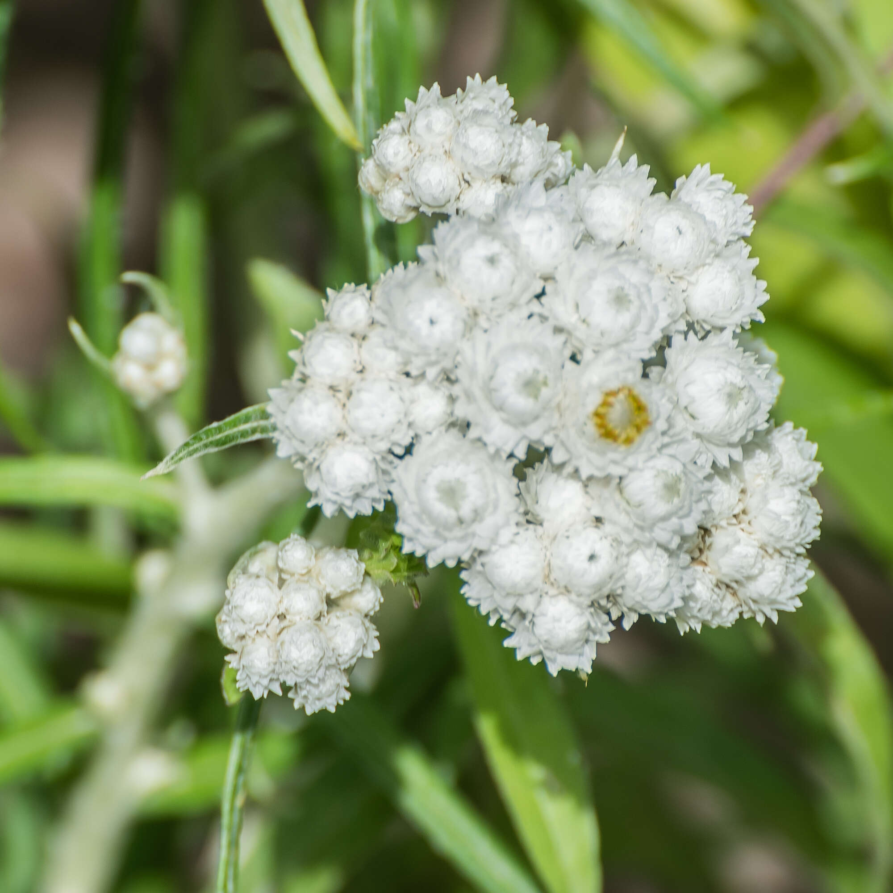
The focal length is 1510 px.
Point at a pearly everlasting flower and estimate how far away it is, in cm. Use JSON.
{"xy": [544, 381], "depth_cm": 10.2}
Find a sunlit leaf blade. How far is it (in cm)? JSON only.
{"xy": [220, 436], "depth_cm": 10.8}
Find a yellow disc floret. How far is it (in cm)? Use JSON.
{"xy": [620, 416], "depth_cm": 10.3}
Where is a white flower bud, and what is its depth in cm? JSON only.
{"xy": [149, 359], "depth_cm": 13.4}
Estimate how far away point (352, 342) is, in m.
0.107
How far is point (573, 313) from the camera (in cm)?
10.5
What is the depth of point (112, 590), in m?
0.162
